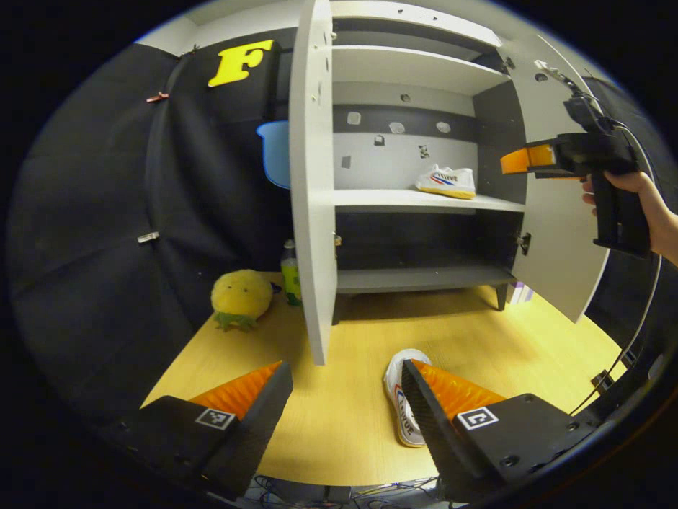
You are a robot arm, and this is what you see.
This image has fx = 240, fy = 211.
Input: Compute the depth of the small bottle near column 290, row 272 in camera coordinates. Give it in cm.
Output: The distance between the lens and the small bottle near column 290, row 272 is 56.6 centimeters.
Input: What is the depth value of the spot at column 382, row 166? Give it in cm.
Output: The distance from the camera to the spot at column 382, row 166 is 63.9 centimeters.
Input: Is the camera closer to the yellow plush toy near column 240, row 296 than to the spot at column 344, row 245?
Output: yep
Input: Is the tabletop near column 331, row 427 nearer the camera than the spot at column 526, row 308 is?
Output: yep
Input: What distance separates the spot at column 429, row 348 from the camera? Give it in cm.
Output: From where the picture was taken, the spot at column 429, row 348 is about 43.6 centimeters away.
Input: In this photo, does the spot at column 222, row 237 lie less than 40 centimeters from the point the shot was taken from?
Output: nope
